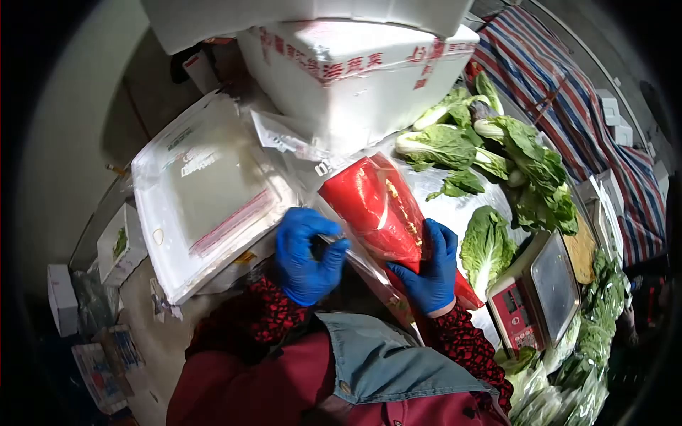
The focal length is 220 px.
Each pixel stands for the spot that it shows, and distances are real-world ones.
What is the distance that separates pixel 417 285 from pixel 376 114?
1.187 feet

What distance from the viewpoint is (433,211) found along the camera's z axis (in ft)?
1.800

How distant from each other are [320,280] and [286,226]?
0.231 feet

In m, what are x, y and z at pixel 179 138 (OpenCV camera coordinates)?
(-0.585, -0.301, 0.537)

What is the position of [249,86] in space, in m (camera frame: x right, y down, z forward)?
(-0.380, -0.531, 0.645)

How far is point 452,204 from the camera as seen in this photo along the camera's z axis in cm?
56.0

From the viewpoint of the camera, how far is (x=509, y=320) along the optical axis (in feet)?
1.498

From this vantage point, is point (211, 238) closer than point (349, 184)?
No

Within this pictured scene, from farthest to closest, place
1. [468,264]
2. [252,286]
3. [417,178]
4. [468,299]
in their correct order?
[417,178]
[468,264]
[468,299]
[252,286]

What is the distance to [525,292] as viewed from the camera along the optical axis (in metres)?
0.431

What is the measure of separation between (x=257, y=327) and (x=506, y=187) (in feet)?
2.602

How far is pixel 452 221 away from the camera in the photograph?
1.796 feet

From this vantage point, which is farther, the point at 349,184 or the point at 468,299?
the point at 468,299

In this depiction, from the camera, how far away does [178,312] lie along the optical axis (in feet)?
3.597

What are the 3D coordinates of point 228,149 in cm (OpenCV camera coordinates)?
(-35.1, -22.1, 53.4)

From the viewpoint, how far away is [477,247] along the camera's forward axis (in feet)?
1.732

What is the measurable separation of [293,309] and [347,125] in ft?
1.158

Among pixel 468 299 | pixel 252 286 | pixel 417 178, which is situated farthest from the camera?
pixel 417 178

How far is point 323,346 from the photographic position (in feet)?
0.766

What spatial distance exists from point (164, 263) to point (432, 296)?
0.653 m

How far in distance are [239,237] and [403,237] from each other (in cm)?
37.2

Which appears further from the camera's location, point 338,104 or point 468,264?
point 468,264

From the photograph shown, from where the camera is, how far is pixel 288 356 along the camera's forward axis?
0.210 metres
